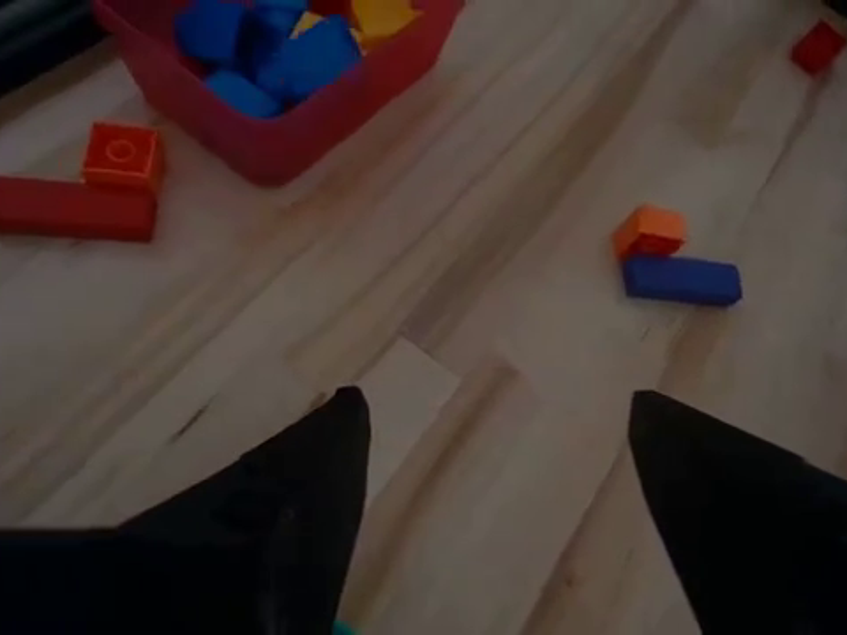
### How far in front of the end effector tip, along its axis, is the orange cube seen at (652, 230)? Tell me briefly.
Around 24.5cm to go.

